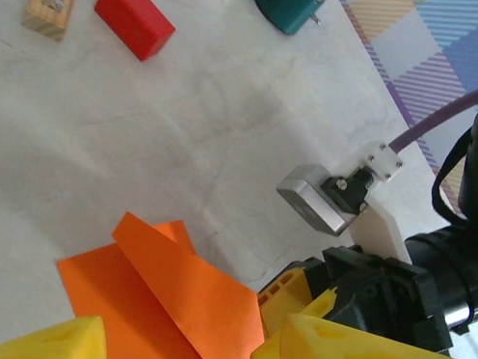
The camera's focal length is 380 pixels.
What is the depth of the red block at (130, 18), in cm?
31.4
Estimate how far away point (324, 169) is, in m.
0.220
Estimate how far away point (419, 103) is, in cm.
65.9
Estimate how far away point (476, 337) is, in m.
0.466
